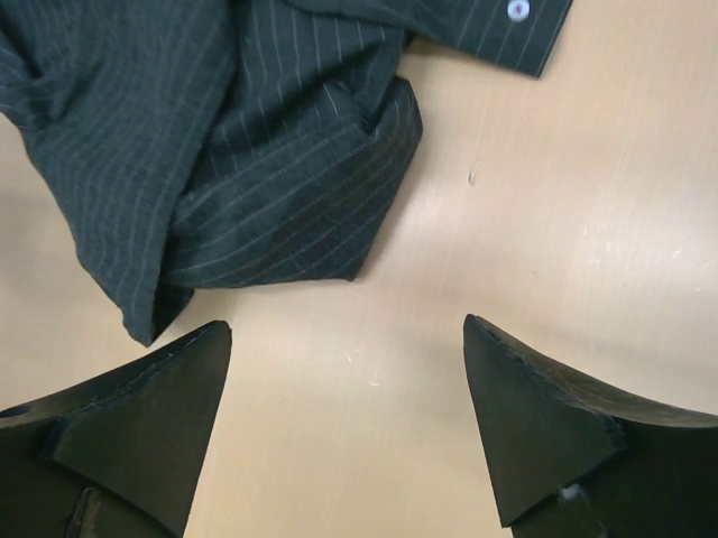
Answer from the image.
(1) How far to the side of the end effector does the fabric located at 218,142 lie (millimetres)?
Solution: left by 75 mm
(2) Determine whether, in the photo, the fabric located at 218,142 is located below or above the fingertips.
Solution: above
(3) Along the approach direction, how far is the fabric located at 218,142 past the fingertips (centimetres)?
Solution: 13.7 cm
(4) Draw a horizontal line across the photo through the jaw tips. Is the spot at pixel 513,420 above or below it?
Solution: below
